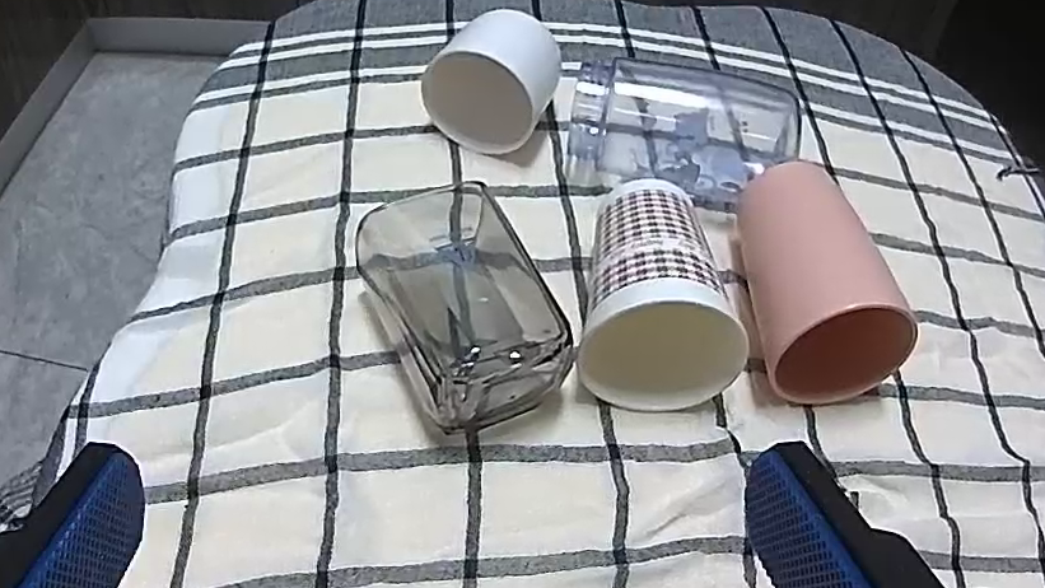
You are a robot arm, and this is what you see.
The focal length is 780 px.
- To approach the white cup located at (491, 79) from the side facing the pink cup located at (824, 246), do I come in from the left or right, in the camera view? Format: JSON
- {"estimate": "right"}
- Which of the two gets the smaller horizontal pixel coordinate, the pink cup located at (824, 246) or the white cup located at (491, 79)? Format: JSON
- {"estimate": "the white cup"}
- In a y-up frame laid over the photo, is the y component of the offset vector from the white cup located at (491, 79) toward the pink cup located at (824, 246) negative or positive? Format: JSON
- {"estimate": "negative"}
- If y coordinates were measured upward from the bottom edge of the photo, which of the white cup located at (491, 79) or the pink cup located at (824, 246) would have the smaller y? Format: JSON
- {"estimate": "the pink cup"}
